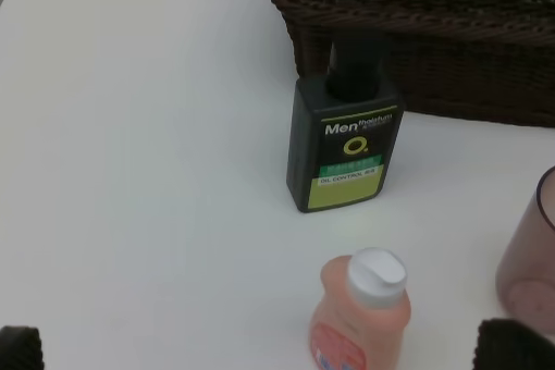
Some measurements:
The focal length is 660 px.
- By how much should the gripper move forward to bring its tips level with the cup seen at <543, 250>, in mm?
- The cup seen at <543, 250> is 254 millimetres ahead.
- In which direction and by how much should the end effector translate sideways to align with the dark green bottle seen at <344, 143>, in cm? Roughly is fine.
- That's 7 centimetres to the right.
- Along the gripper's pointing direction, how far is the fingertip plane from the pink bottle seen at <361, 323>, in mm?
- Approximately 212 millimetres.
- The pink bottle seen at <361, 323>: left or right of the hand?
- Pretty sure it's right.
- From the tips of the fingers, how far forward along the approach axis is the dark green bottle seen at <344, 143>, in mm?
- Roughly 346 millimetres.
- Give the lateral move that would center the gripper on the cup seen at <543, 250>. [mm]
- That's 183 millimetres to the right.
